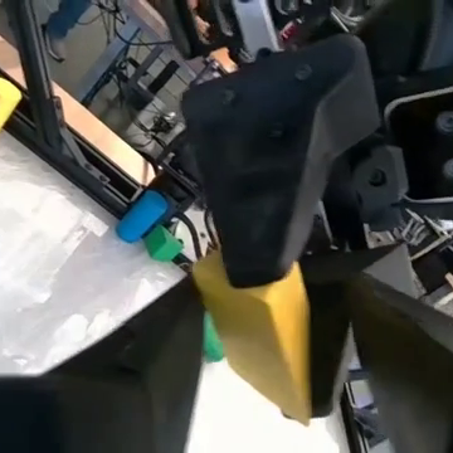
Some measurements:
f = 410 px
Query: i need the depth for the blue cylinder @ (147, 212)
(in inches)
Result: Approx. 18.1 inches.
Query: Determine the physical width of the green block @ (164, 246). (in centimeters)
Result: Approx. 4.1 centimeters.
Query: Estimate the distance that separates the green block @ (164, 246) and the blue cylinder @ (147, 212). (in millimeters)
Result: Approx. 46 millimeters.
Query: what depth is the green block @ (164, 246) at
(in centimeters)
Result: Approx. 47.7 centimeters.
